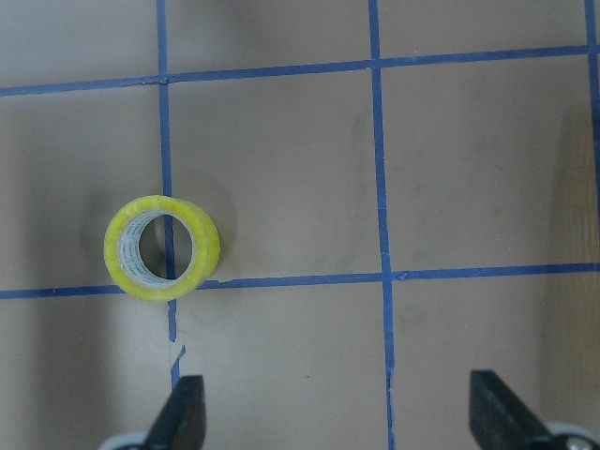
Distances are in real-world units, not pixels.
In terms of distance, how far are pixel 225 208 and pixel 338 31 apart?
23.4 cm

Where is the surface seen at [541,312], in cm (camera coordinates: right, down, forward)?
(26.2, 9.4, 47.3)

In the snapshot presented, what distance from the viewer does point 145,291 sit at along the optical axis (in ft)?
1.470

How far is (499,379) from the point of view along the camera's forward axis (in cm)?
13.7

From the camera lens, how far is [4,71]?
503 millimetres

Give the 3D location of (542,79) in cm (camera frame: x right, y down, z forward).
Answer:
(26.1, -15.9, 46.9)

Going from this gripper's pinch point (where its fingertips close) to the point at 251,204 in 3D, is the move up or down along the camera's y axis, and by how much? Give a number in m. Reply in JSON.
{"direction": "up", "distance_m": 0.082}

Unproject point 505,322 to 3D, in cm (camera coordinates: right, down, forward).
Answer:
(22.4, 10.5, 47.5)

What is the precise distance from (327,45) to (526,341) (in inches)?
15.44

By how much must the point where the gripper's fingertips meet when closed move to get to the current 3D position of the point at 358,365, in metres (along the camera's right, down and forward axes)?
(0.052, 0.097, 0.325)

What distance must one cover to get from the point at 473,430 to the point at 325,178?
0.362 metres

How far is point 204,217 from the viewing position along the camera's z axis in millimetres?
471

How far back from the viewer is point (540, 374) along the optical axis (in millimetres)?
474

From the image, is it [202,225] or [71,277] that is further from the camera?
[71,277]

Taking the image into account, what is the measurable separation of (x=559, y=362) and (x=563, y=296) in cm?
7.2

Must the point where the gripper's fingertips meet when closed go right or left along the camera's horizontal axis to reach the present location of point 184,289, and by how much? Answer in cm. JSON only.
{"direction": "left", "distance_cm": 13.2}

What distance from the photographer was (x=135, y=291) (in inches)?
17.65

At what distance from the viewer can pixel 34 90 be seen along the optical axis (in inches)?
19.71

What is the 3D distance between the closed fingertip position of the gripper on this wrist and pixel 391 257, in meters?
0.334

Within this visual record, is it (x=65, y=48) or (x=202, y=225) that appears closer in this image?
(x=202, y=225)

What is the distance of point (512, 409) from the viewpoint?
118mm

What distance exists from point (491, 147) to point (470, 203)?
65mm

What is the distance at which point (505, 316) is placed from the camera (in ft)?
1.559

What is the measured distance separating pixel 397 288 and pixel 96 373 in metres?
0.359
